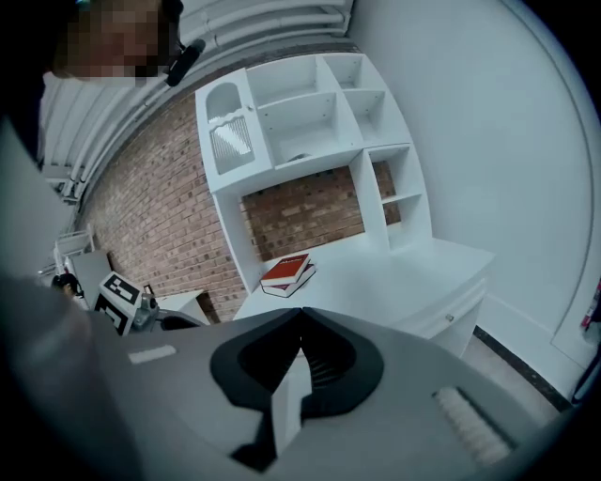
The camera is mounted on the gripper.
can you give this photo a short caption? gripper's view of a desk with a hutch
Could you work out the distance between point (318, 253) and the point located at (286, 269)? 11.2 inches
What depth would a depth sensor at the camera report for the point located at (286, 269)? 24.7 inches
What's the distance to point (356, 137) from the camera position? 21.5 inches
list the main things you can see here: desk, shelves, books, wall, pipes, drawer, gripper
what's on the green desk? the desk is white, with books on it
